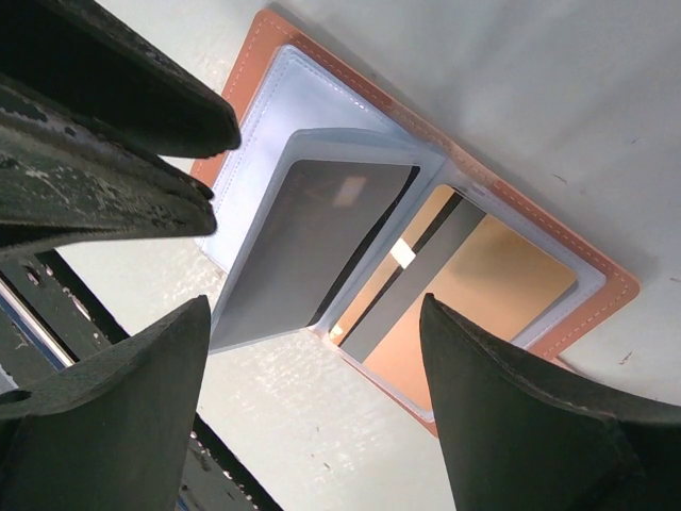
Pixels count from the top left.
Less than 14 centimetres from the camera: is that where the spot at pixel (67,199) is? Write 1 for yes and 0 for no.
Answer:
1
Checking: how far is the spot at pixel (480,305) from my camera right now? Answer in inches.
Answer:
roughly 7 inches
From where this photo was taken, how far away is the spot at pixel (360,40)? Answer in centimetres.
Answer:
roughly 15 centimetres
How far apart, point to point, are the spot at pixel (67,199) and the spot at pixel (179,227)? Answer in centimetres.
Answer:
roughly 2 centimetres
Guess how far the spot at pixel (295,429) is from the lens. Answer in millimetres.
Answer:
roughly 242 millimetres
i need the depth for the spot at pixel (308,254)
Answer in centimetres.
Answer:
roughly 15 centimetres
